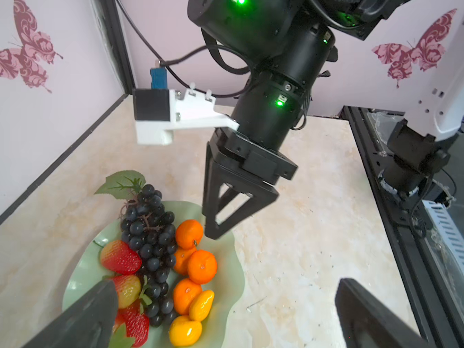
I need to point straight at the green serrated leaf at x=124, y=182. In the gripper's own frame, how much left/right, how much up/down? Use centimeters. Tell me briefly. Move 15.1 centimetres left and 10.1 centimetres down.
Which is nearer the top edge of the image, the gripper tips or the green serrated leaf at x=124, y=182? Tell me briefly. The green serrated leaf at x=124, y=182 is nearer the top of the image than the gripper tips.
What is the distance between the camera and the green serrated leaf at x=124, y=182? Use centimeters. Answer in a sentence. The image puts the green serrated leaf at x=124, y=182 at a depth of 36.0 centimetres.
